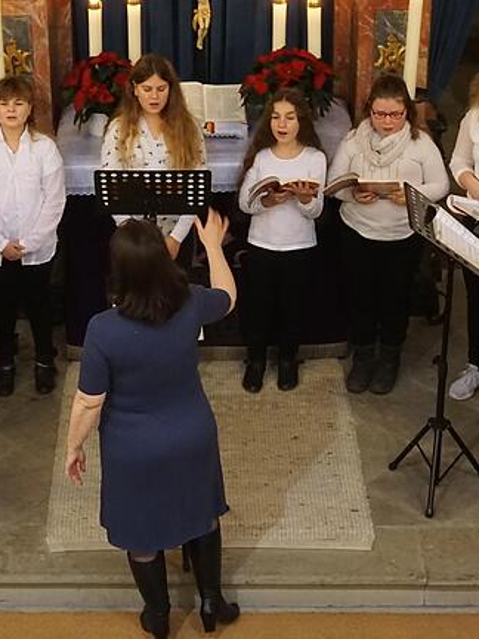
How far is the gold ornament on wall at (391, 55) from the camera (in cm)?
686.7
